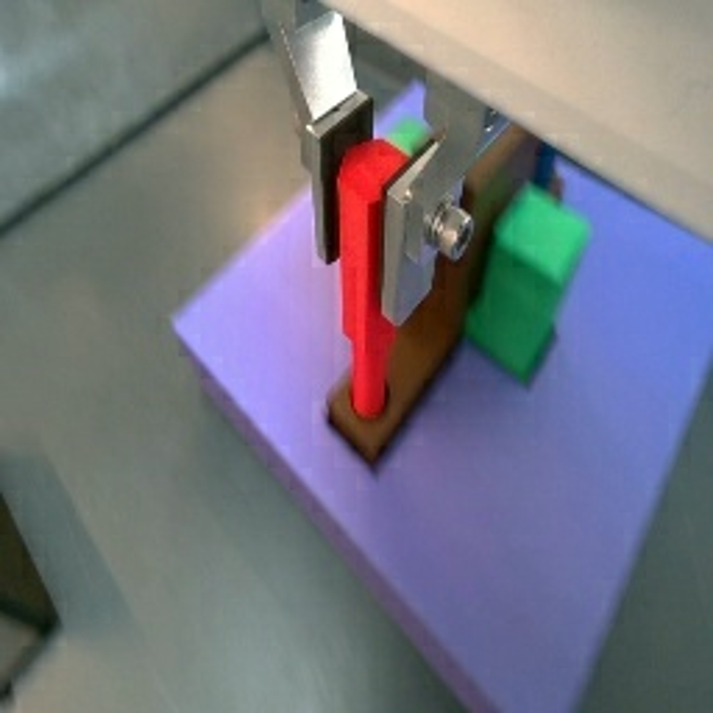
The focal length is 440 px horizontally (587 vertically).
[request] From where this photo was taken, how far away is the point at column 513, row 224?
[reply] 0.18m, roughly.
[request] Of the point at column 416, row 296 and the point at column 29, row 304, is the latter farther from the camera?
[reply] Yes.
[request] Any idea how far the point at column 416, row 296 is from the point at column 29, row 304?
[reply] ~0.33m
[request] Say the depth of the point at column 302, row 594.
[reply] The camera is 0.23m from the point at column 302, row 594.
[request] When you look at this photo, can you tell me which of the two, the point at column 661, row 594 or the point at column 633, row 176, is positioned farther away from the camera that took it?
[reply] It's the point at column 661, row 594.
